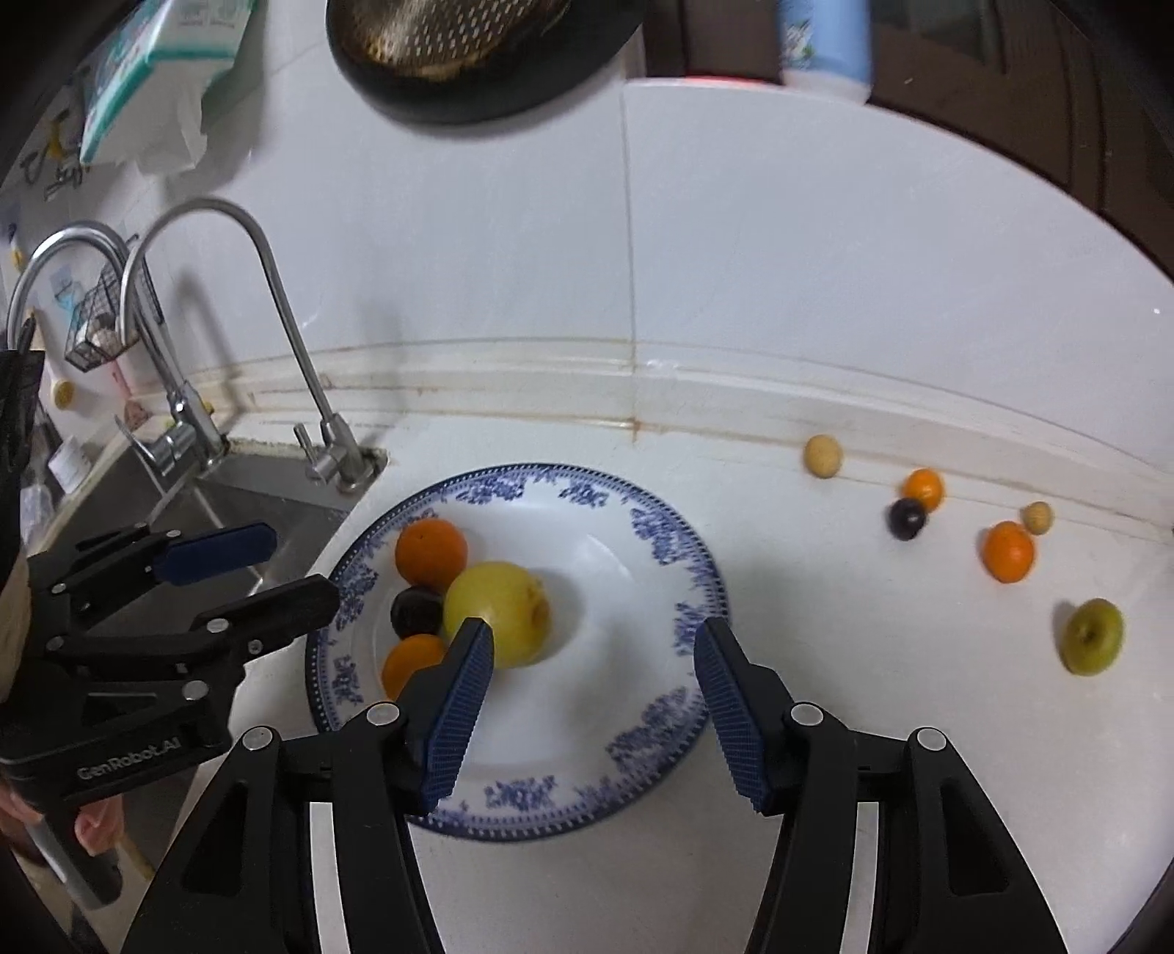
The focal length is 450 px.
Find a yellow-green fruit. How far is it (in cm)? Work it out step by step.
Pixel: (503, 594)
Endpoints: (454, 581), (544, 641)
Size in the image = sqrt((544 - 454)**2 + (641 - 581)**2) = 108 px
Physical size ~ 4.6 cm
Depth = focal length * physical size / size in the image = 450 * 4.6 / 108 = 19.2 cm
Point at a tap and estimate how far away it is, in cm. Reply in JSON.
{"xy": [340, 459], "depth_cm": 31.1}
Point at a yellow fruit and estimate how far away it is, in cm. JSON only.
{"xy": [821, 455], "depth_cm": 26.9}
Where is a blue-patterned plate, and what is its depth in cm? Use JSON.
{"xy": [577, 733], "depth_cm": 17.4}
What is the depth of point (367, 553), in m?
0.245
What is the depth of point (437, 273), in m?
0.294
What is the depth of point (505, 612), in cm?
17.7
